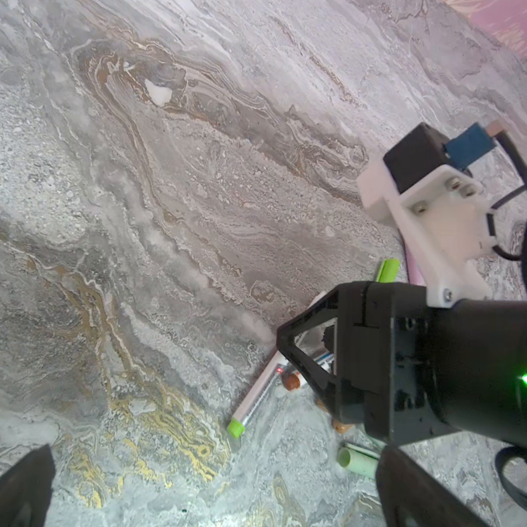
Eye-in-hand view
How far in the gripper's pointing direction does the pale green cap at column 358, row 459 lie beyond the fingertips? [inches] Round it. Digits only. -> 4
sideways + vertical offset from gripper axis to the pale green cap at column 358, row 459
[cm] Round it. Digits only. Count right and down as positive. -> [11, 14]
